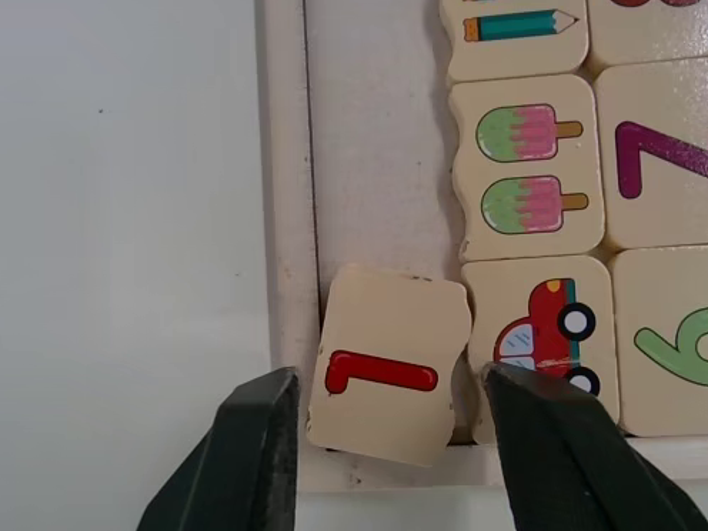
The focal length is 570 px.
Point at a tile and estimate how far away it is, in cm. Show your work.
Pixel: (396, 329)
Edges: (374, 456), (405, 276)
Apparent span = √((405 − 374)² + (456 − 276)²) = 183 px
True span ≈ 3.5 cm
Depth = focal length × true span ÷ apparent span = 570 × 3.5 ÷ 183 = 10.9 cm
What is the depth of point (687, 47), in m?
0.107
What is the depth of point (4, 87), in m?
0.122
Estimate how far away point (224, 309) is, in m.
0.115
